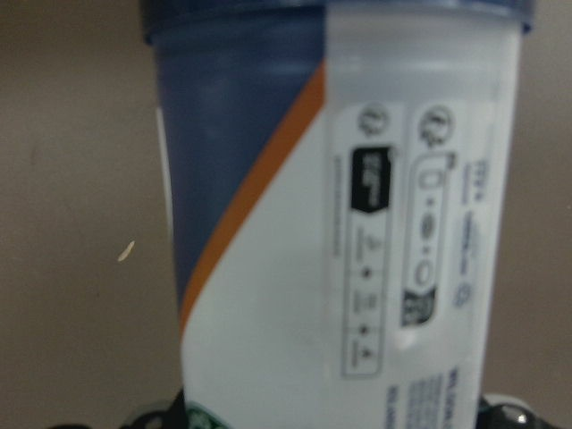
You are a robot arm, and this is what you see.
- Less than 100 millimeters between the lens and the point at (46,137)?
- no
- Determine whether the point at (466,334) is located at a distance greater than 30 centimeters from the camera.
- no
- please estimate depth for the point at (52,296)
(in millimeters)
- 159 millimeters
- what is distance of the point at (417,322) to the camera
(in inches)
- 5.2 inches
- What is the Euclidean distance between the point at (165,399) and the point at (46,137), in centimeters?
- 11.2 centimeters
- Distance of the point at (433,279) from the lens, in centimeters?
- 13.7 centimeters
